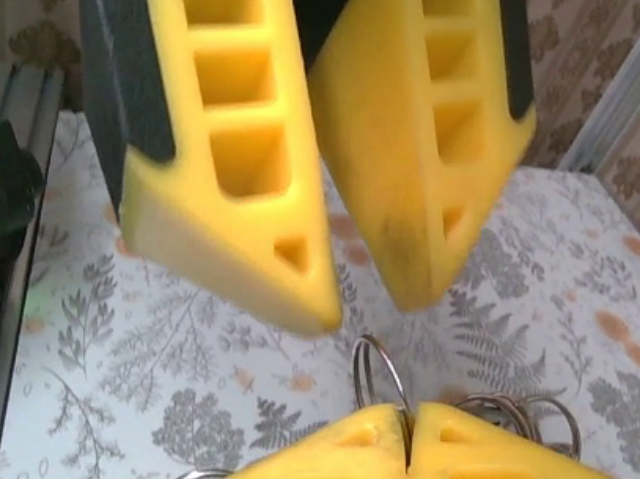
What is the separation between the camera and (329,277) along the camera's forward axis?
91mm

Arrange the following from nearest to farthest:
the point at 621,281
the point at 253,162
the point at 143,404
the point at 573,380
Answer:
the point at 253,162, the point at 143,404, the point at 573,380, the point at 621,281

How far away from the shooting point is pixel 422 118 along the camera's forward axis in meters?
0.10

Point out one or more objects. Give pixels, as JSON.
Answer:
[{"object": "thin wire keyring", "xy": [379, 368]}]

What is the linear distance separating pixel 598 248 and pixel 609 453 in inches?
11.62

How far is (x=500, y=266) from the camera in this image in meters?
0.65

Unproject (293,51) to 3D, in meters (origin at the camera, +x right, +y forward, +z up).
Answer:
(-0.004, 0.089, 0.028)

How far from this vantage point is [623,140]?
86.7 cm

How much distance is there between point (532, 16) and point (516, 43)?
2.363 ft

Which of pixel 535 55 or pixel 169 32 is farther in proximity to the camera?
pixel 535 55

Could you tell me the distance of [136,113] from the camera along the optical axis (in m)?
0.08

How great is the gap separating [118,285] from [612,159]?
73.0cm

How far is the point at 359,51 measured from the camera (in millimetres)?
115

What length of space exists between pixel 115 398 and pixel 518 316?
37.2 cm

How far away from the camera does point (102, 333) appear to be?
0.47m

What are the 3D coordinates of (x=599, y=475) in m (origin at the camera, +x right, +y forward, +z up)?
(0.031, 0.067, -0.027)

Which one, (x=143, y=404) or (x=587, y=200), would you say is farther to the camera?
(x=587, y=200)

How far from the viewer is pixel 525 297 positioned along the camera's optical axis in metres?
0.62
